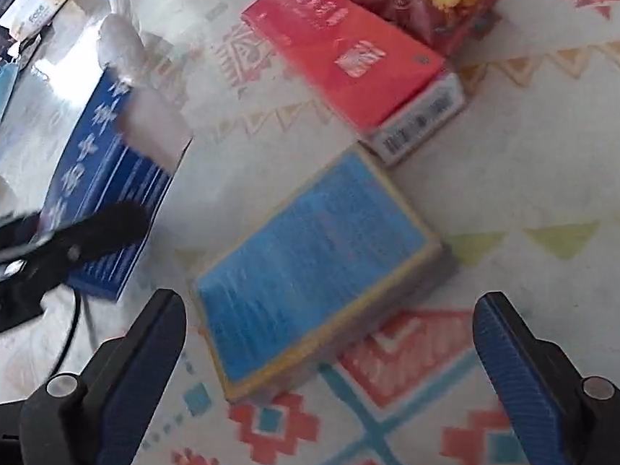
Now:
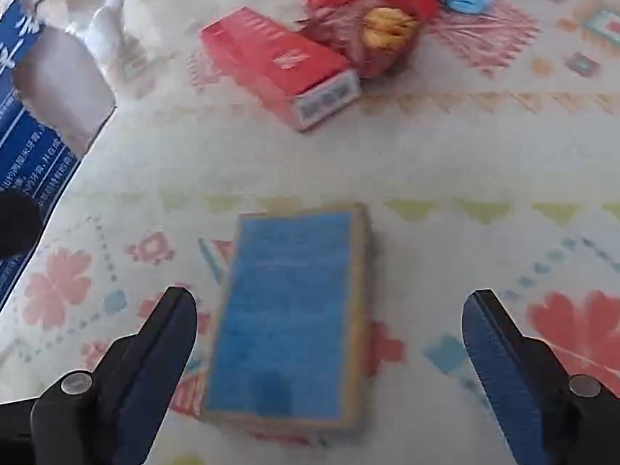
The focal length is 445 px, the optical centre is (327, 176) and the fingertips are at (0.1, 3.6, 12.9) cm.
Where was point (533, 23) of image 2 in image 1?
out of view
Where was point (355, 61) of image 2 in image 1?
[426, 32]
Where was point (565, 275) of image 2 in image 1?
out of view
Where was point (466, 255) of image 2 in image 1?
out of view
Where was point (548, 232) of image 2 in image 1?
out of view
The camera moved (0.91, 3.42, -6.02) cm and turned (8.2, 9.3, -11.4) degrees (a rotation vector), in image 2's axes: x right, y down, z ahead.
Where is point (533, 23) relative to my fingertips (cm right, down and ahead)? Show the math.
Same point in image 1: out of view, so can't triangulate
Depth by eye: about 25.6 cm
Right of the camera: about 13.5 cm
Down from the camera: about -10.0 cm
From the fingertips = (right, down, depth) - fingertips = (13.5, -10.0, 25.6) - (0.1, 3.6, 12.9) = (13.4, -13.6, 12.7) cm
Is that point where the fingertips would close? no
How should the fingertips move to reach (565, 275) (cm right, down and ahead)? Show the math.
Same point in image 1: out of view, so can't triangulate
Depth by eye: about 14.6 cm
Right of the camera: about 8.9 cm
Down from the camera: about 3.7 cm
From the fingertips = (right, down, depth) - fingertips = (8.9, 3.7, 14.6) - (0.1, 3.6, 12.9) = (8.8, 0.1, 1.7) cm
Is that point where the fingertips would close? no
